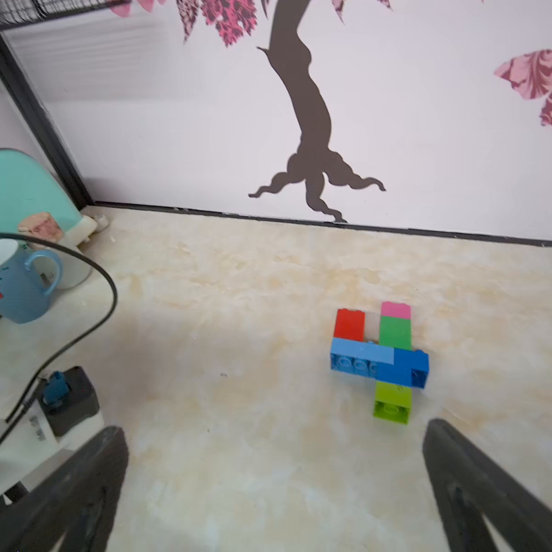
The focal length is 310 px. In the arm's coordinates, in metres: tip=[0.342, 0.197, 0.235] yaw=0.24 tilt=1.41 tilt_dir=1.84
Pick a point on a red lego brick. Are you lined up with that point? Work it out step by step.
Red lego brick: at (349, 319)
Spot straight below the gripper: below the image
Gap right in the image: about 0.055 m
Gap up in the image: about 0.210 m
Image right, in the arm's axes = (cos(yaw), sin(yaw)) = (cos(0.24), sin(0.24)) = (0.971, 0.238)
Image up, in the arm's axes = (-sin(yaw), cos(yaw)) = (-0.238, 0.971)
Move = gap right * image right + gap up * image up = 0.055 * (0.971, 0.238) + 0.210 * (-0.238, 0.971) = (0.003, 0.217) m
Goal = tip + move = (0.342, 0.197) + (0.003, 0.217) = (0.345, 0.414) m
Length of the move = sqrt(0.003^2 + 0.217^2) = 0.217 m
Lined up (within 0.02 m)? 0.217 >= 0.02, so no
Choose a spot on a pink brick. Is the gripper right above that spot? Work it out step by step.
Pink brick: at (392, 309)
Spot straight below the gripper: below the image
Gap right in the image: about 0.107 m
Gap up in the image: about 0.217 m
Image right, in the arm's axes = (cos(yaw), sin(yaw)) = (cos(0.24), sin(0.24)) = (0.971, 0.238)
Image up, in the arm's axes = (-sin(yaw), cos(yaw)) = (-0.238, 0.971)
Move = gap right * image right + gap up * image up = 0.107 * (0.971, 0.238) + 0.217 * (-0.238, 0.971) = (0.052, 0.236) m
Goal = tip + move = (0.342, 0.197) + (0.052, 0.236) = (0.394, 0.433) m
Length of the move = sqrt(0.052^2 + 0.236^2) = 0.242 m
Lined up (within 0.02 m)? 0.242 >= 0.02, so no
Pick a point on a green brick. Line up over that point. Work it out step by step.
Green brick: at (392, 409)
Spot straight below the gripper: below the image
Gap right in the image: about 0.079 m
Gap up in the image: about 0.119 m
Image right, in the arm's axes = (cos(yaw), sin(yaw)) = (cos(0.24), sin(0.24)) = (0.971, 0.238)
Image up, in the arm's axes = (-sin(yaw), cos(yaw)) = (-0.238, 0.971)
Move = gap right * image right + gap up * image up = 0.079 * (0.971, 0.238) + 0.119 * (-0.238, 0.971) = (0.048, 0.134) m
Goal = tip + move = (0.342, 0.197) + (0.048, 0.134) = (0.390, 0.331) m
Length of the move = sqrt(0.048^2 + 0.134^2) = 0.142 m
Lined up to begin with (within 0.02 m)? 0.142 >= 0.02, so no
